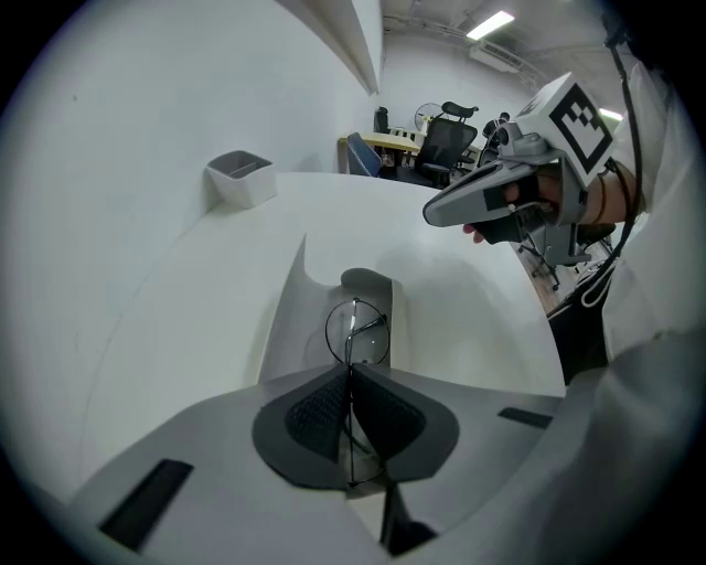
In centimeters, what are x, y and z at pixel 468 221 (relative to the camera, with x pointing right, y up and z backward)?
(10.0, 5.3, -11.8)

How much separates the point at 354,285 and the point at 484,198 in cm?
13.6

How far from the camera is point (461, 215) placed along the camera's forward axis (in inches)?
4.68

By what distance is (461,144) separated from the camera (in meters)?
0.84

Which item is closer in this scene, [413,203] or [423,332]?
[423,332]

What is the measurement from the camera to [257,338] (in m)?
0.14

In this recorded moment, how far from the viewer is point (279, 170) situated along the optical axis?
1.527 feet

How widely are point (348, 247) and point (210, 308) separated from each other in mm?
175

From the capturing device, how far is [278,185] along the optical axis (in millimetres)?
317

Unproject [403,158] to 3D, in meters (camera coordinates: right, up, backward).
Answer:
(0.455, 1.068, -1.184)

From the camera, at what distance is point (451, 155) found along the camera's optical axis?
0.93 meters

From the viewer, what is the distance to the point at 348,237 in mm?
220

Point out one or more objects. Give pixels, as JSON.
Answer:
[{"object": "open glasses case", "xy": [290, 321]}]

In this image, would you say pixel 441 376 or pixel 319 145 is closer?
pixel 441 376

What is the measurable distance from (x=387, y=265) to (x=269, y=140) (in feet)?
1.67

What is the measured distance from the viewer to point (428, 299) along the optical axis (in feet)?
0.56

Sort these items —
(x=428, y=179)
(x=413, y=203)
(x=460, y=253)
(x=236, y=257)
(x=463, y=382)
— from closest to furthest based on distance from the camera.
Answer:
(x=463, y=382) → (x=236, y=257) → (x=460, y=253) → (x=413, y=203) → (x=428, y=179)

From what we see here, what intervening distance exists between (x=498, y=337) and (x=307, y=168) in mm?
848
